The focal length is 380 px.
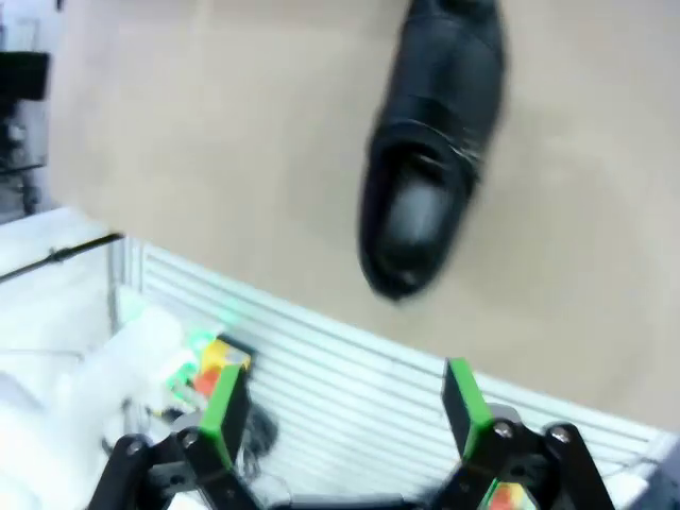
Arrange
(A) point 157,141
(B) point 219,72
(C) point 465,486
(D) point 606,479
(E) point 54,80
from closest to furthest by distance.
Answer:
1. (C) point 465,486
2. (B) point 219,72
3. (A) point 157,141
4. (E) point 54,80
5. (D) point 606,479

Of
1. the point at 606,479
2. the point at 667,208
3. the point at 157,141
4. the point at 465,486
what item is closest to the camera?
the point at 465,486

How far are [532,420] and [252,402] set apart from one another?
0.481 m

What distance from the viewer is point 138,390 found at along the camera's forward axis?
0.550m

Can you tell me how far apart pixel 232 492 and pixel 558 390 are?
363 mm

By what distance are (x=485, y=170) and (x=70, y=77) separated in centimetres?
55.5

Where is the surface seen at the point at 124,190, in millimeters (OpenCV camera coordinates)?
(-277, -91, 435)

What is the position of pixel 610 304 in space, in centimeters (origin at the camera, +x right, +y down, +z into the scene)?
(24.6, 3.9, 29.3)

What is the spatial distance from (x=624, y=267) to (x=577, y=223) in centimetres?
6.3

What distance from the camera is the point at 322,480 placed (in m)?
0.685

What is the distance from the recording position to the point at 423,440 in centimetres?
57.2

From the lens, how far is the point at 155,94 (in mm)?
374

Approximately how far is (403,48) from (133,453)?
280mm

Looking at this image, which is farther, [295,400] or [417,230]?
[295,400]

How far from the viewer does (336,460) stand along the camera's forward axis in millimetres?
652

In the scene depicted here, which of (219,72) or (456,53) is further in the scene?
(219,72)

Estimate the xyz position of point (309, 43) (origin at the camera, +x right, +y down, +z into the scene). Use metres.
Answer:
(-0.028, -0.195, 0.306)

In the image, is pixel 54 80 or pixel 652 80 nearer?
pixel 652 80

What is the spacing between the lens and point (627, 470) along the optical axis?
1.505 ft

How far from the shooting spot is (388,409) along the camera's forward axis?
57.4 cm

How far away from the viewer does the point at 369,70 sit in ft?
0.981

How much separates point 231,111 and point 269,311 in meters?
0.326

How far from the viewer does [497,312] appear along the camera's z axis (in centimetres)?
33.3
